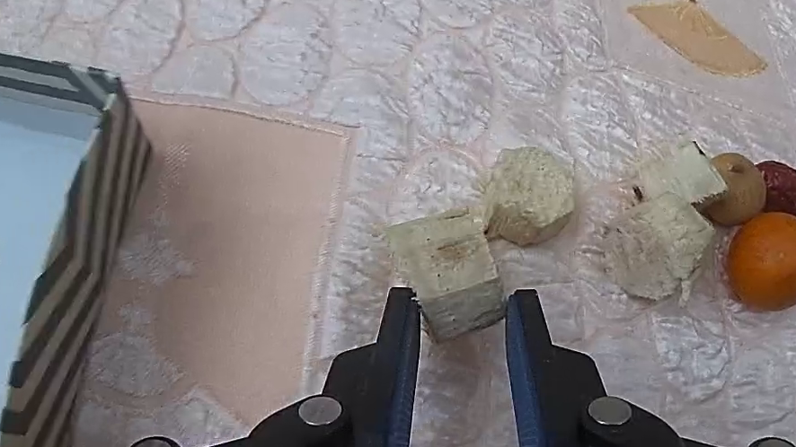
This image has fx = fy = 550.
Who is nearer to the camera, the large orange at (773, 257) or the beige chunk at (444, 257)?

The beige chunk is closest.

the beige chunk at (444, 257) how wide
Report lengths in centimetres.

I'd say 2.0 cm.

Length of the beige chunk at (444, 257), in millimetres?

Roughly 29 mm at its longest.

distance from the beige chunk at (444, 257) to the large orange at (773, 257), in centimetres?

Estimated: 10.5 cm.

